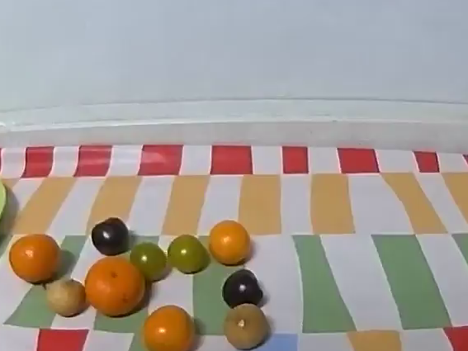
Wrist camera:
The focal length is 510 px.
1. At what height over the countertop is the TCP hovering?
14.1 centimeters.
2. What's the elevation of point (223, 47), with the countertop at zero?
11.8 centimeters.
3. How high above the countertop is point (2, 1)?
18.8 centimeters.
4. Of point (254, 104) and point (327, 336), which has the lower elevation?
Point (327, 336).
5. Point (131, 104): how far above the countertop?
5.9 centimeters.
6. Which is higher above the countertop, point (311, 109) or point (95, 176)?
Point (311, 109).
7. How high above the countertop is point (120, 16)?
15.6 centimeters.
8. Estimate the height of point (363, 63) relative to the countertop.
10.3 centimeters.
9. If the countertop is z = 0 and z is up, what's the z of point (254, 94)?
6.7 centimeters.
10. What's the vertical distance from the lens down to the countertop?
24.0 centimeters.
